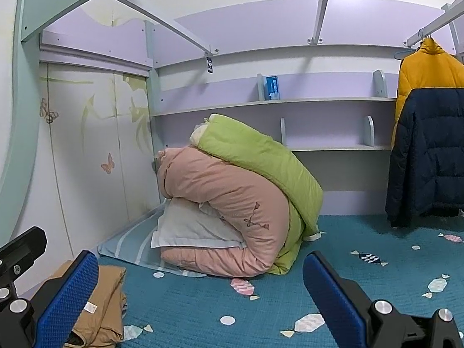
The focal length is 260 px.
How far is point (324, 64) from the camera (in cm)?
112.9
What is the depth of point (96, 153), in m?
1.095
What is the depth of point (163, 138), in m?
1.570
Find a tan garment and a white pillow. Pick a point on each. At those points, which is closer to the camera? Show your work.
Tan garment: at (99, 329), depth ≈ 54.1 cm
White pillow: at (184, 224), depth ≈ 97.0 cm
Depths: 54.1 < 97.0
Closer to the camera: tan garment
